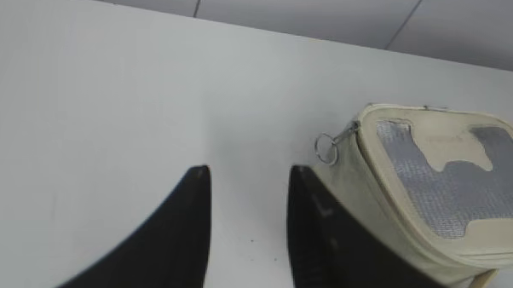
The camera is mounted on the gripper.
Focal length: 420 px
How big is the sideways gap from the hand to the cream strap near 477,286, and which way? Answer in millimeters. Right 206 mm
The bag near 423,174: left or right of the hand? Right
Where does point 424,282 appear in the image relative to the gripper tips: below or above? Below
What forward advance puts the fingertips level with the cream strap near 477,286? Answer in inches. 7.2 in
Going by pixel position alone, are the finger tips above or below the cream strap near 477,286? Above
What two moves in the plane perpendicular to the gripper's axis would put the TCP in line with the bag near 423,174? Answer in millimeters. Right 159 mm and down 137 mm
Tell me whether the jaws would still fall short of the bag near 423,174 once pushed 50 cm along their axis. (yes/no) No
